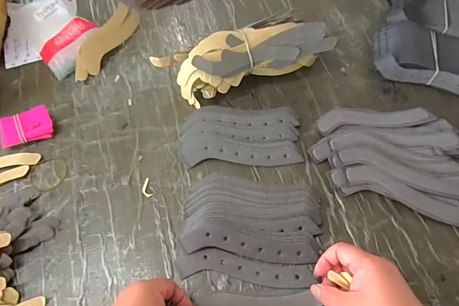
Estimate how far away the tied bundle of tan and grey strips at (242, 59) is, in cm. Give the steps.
Edges: (177, 82), (326, 26)
Physical size ≈ 23.7 cm
Apparent size = sqrt((326 - 177)^2 + (82 - 26)^2) = 159 px
Focal length ≈ 330 px
Depth = focal length * physical size / apparent size = 330 * 23.7 / 159 = 49.2 cm
